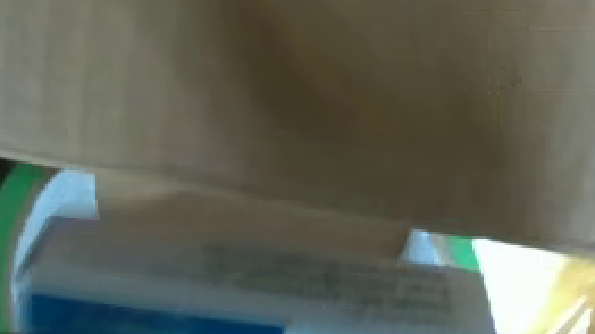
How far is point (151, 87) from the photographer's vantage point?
0.206 feet

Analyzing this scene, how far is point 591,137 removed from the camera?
6.4cm

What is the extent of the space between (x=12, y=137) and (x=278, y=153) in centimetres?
2.4

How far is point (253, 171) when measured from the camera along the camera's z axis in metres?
0.07

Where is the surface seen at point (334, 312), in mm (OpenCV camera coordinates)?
(4, 15, 82)

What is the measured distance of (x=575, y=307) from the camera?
0.557 ft

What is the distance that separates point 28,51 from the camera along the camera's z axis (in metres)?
0.06

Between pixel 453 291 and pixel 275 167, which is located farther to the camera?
pixel 453 291

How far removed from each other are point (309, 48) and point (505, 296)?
121mm

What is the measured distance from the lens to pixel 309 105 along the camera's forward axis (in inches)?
2.48

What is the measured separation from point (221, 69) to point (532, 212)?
3.0 centimetres

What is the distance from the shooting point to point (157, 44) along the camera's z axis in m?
0.06

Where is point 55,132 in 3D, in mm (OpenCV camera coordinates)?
(-22, -3, 65)

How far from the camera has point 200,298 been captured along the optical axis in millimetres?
81

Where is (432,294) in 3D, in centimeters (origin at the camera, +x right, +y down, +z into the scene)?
(1.5, 1.4, 8.7)

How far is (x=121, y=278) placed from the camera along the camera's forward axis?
0.08 m

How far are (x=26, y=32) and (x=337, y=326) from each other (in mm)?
44

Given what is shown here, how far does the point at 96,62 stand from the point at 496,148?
0.115 ft

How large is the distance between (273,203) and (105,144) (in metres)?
0.02
